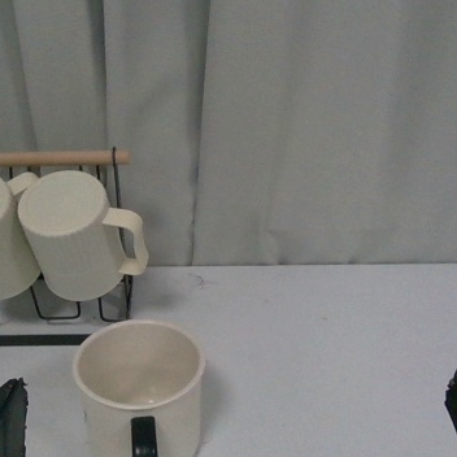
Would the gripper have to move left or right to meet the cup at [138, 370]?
left
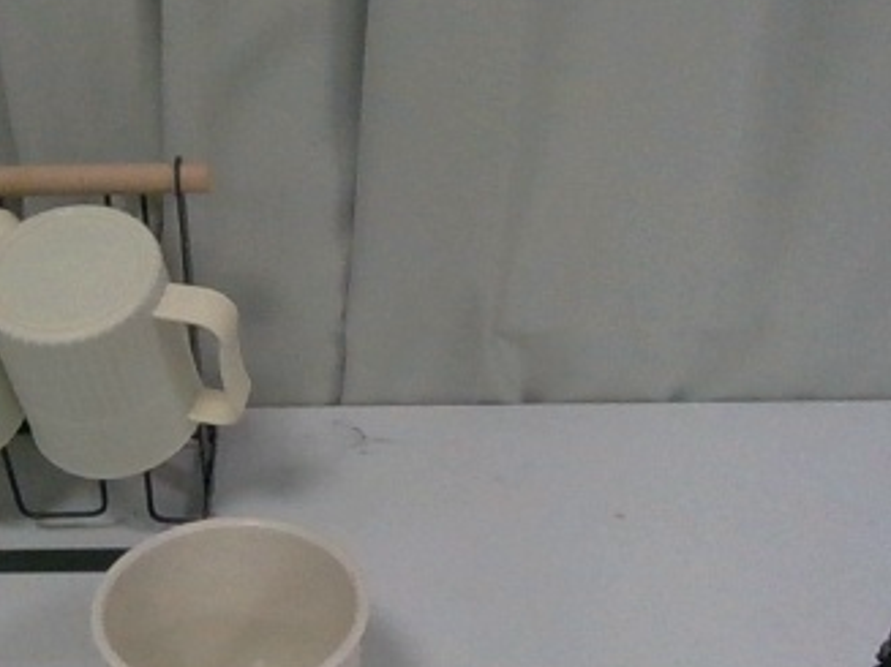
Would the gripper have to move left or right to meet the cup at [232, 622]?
left
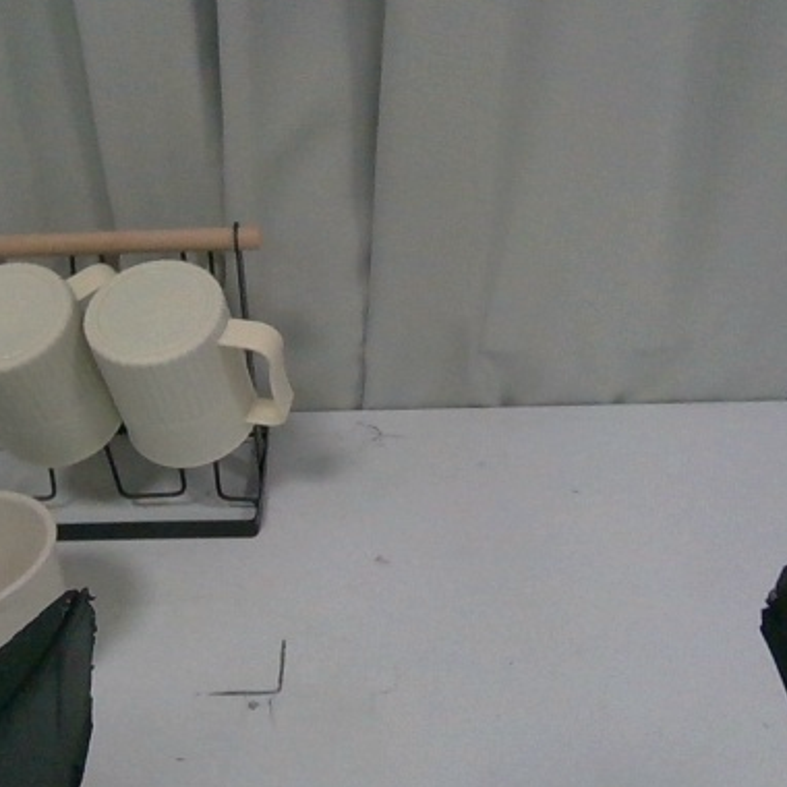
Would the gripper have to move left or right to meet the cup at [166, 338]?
left
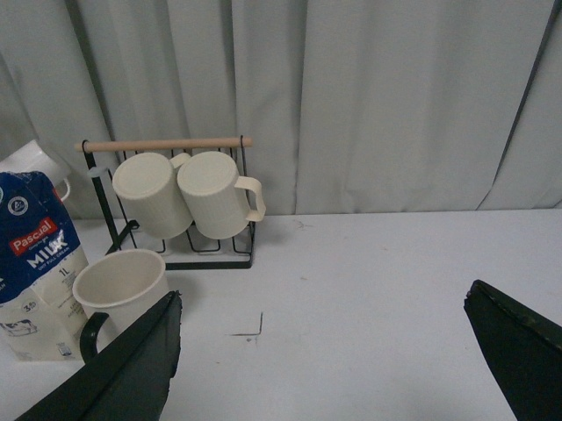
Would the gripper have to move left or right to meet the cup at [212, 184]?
left
